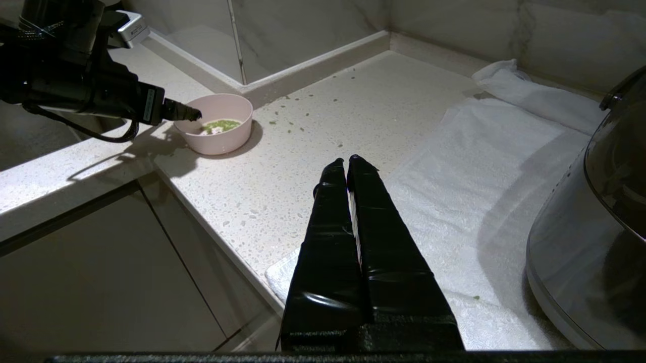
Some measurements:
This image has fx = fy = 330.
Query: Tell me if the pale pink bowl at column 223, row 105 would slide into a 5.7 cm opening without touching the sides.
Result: no
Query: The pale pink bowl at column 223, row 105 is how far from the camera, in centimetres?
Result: approx. 55.6 cm
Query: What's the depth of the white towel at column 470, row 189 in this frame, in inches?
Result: approx. 16.8 in
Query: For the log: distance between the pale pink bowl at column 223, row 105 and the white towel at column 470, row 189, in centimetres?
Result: approx. 40.7 cm
